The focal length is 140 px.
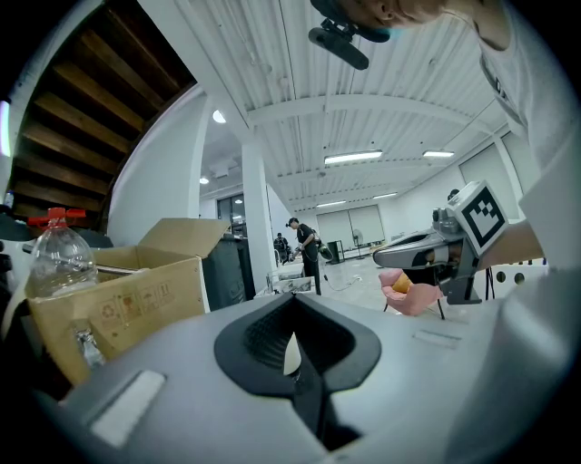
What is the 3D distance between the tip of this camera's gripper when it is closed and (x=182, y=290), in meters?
0.476

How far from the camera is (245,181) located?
5.174 ft

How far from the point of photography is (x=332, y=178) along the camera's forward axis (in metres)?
3.427

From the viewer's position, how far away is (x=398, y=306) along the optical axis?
1.103 meters

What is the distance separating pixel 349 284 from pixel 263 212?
259.7cm

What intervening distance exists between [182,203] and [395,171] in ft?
15.377

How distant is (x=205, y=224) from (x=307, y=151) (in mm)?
2377

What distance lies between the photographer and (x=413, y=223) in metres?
3.771

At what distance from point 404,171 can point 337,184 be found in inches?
84.12

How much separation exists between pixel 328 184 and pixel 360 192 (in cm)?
124.8

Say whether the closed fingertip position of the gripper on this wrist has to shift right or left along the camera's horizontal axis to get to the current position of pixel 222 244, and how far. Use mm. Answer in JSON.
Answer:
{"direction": "left", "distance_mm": 577}

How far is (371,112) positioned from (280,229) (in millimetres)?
4014

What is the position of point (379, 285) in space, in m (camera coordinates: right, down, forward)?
(1.784, 1.173, 2.382)

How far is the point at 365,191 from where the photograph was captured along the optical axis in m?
4.059

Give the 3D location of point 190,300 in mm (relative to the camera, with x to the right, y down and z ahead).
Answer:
(-362, 258, 388)

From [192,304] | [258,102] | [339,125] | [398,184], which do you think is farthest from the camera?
[398,184]

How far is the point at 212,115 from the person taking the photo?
2.035 meters

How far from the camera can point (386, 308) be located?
1.383 metres

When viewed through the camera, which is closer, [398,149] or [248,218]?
[248,218]

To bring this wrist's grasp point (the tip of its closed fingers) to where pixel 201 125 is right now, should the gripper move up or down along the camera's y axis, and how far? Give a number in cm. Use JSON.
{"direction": "up", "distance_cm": 87.7}

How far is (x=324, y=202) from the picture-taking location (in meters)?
4.204

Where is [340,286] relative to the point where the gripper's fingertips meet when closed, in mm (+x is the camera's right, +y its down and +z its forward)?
(1097, 1273, 2750)

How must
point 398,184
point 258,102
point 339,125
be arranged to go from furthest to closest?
point 398,184 > point 339,125 > point 258,102

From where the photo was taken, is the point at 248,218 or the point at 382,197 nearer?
the point at 248,218

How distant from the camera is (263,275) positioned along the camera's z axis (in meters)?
1.428

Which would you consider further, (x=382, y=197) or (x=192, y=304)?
(x=382, y=197)

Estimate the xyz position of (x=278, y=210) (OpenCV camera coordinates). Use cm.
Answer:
(-47.8, -62.1, 472.9)
